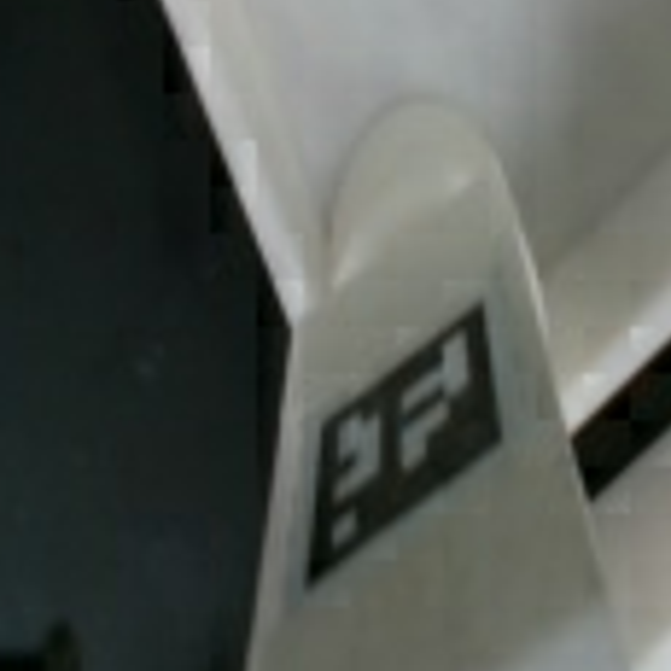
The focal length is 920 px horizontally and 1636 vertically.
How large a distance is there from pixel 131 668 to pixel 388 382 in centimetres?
9.0

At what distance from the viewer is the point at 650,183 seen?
0.513 feet

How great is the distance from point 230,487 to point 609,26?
0.266 feet

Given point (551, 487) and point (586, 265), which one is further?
point (586, 265)

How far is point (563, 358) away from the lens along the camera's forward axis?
0.477 feet

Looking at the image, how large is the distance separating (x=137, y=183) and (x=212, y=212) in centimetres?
1.3

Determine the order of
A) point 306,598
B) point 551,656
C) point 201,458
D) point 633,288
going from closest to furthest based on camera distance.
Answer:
point 551,656 < point 306,598 < point 633,288 < point 201,458

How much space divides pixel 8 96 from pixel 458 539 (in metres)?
0.10

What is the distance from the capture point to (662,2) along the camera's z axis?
15.0 cm

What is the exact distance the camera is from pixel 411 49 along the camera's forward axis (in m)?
0.15

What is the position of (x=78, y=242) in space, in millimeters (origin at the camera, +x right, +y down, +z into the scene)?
(-43, -9, 160)

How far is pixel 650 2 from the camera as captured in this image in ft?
0.49

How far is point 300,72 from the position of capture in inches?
6.03

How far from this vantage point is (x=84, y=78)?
0.15 meters

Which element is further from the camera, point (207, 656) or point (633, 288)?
point (207, 656)

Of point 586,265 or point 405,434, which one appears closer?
point 405,434

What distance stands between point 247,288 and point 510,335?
73 mm

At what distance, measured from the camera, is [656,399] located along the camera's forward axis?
0.17m

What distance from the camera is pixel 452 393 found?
9.6 centimetres

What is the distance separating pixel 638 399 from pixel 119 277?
0.306ft

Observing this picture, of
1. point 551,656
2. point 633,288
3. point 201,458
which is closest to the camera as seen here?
point 551,656

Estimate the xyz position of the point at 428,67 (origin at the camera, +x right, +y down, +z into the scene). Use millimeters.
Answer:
(16, -25, 153)

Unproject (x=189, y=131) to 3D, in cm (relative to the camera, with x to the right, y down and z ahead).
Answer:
(-2.4, -1.9, 15.6)
